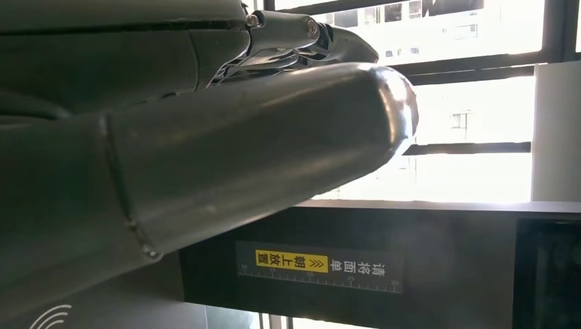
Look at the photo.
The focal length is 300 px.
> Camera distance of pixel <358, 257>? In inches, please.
About 13.3in.
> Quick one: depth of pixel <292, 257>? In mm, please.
About 364mm.
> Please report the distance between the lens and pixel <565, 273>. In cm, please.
About 27.6cm.
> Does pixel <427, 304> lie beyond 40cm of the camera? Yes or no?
No.
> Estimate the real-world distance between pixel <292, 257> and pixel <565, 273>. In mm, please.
About 273mm.
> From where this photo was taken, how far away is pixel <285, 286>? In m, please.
About 0.372m.
